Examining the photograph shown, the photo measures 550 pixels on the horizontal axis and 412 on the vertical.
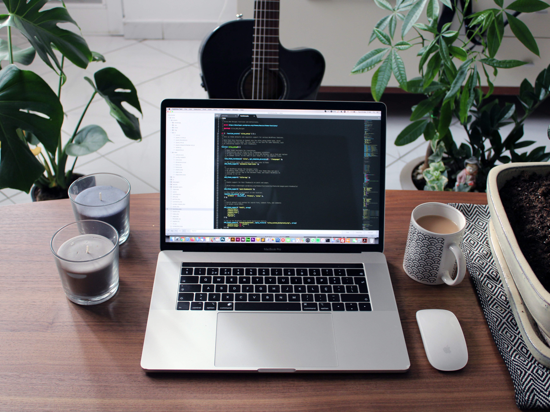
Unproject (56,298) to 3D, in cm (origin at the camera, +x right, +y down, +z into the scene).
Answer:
(-36, 15, 72)

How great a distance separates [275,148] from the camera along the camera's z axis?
2.47ft

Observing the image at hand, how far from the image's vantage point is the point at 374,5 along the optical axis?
2.03m

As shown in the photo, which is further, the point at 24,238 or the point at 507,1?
the point at 507,1

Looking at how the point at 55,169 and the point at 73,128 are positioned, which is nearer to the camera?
the point at 55,169

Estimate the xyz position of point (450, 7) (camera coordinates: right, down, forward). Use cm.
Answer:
(36, -40, 86)

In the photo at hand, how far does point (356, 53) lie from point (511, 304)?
1.72 m

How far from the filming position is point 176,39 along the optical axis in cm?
317

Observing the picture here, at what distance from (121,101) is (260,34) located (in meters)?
0.56

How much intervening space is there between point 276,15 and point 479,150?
0.84 meters

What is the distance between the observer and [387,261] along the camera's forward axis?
0.80m

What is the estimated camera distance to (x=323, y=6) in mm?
2004

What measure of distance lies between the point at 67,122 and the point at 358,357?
2218mm

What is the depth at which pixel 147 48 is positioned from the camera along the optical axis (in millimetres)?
3048

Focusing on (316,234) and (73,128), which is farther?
(73,128)

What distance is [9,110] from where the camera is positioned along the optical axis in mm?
778

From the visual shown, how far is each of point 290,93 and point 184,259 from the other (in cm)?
101

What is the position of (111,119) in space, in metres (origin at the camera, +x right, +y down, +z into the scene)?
(-0.91, -0.48, 2.39)

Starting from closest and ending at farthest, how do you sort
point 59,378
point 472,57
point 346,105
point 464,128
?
point 59,378 → point 346,105 → point 472,57 → point 464,128

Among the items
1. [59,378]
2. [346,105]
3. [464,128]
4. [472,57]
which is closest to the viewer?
[59,378]

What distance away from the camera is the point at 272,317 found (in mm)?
676

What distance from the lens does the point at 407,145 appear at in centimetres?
231

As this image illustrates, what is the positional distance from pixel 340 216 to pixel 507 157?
912 millimetres
